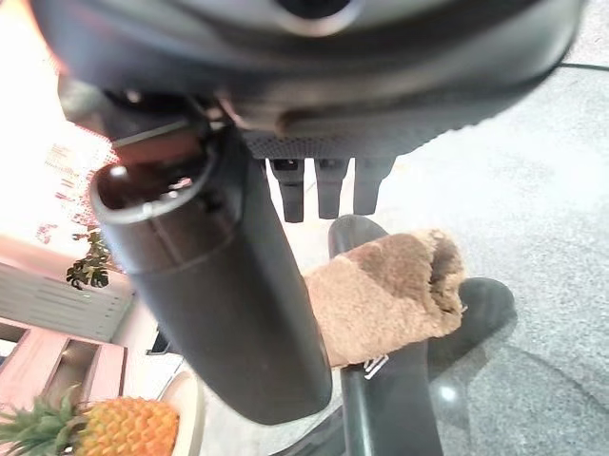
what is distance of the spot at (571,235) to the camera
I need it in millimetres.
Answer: 433 mm.
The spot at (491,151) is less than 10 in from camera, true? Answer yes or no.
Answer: No.
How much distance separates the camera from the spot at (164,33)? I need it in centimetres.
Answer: 4.0 cm.
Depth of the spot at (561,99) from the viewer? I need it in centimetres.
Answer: 54.0 cm.
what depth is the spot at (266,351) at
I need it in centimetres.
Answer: 7.9 cm.
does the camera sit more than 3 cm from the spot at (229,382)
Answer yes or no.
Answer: Yes.
